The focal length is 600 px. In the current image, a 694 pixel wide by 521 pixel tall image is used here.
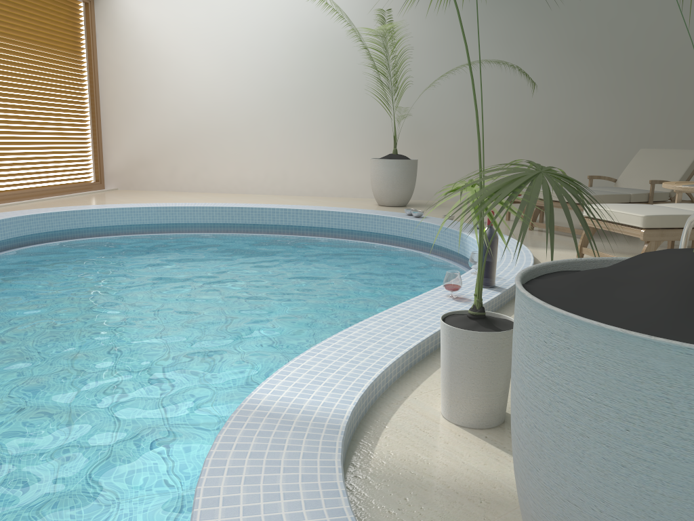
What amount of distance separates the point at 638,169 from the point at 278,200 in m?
4.73

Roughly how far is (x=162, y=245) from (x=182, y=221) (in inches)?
30.9

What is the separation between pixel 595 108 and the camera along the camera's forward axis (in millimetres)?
8663

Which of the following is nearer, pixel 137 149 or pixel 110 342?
pixel 110 342

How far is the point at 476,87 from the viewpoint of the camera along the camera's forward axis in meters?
8.85

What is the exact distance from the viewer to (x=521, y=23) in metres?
8.59

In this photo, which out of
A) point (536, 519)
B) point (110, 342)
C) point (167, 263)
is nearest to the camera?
point (536, 519)

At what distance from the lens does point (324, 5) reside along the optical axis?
8.38 meters

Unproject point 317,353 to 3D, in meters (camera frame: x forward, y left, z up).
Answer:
(2.32, 0.11, -0.36)

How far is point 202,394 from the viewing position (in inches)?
107

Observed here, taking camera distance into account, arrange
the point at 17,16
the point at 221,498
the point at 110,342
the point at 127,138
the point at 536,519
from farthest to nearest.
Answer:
the point at 127,138 > the point at 17,16 > the point at 110,342 > the point at 221,498 > the point at 536,519

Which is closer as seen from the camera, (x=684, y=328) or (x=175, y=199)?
(x=684, y=328)

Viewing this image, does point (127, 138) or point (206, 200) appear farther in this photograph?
point (127, 138)

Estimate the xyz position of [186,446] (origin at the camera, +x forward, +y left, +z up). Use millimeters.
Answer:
(2263, 606, -700)

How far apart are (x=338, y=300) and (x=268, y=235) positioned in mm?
3073

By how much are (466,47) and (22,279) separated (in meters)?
4.25

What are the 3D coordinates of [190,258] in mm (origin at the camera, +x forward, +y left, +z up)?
(5747, 1494, 16)

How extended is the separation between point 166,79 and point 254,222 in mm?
3726

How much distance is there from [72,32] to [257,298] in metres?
7.18

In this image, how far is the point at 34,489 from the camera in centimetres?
197

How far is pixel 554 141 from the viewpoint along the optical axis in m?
8.83

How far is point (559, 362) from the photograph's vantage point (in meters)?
0.90

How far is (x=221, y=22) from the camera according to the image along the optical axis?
9.20 metres
